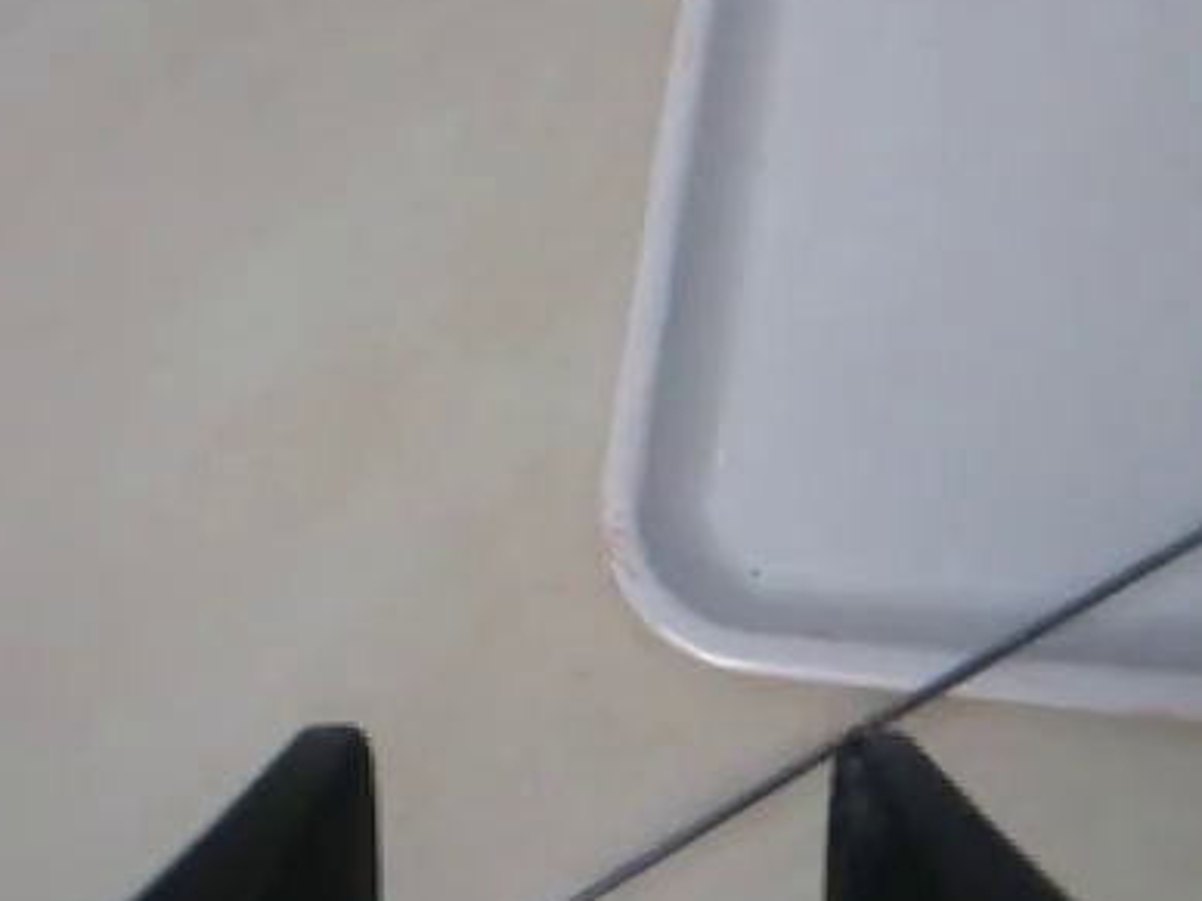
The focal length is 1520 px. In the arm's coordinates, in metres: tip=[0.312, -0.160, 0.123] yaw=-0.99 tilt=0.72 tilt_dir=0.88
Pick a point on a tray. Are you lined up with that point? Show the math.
Tray: pixel (1113, 88)
Where the gripper would land if it went straight down: (817, 891)
Gap right in the picture ≈ 0.060 m
Gap up in the picture ≈ 0.139 m
Picture right, in the arm's axes = (cos(yaw), sin(yaw)) = (cos(-0.99), sin(-0.99)) = (0.549, -0.836)
Picture up, in the arm's axes = (-sin(yaw), cos(yaw)) = (0.836, 0.549)
Move = gap right * picture right + gap up * picture up = 0.060 * (0.549, -0.836) + 0.139 * (0.836, 0.549) = (0.149, 0.026) m
Target = tip + move = (0.312, -0.160) + (0.149, 0.026) = (0.461, -0.134) m
Distance to move = sqrt(0.149^2 + 0.026^2) = 0.151 m
Lined up (within 0.02 m)? 0.151 >= 0.02, so no
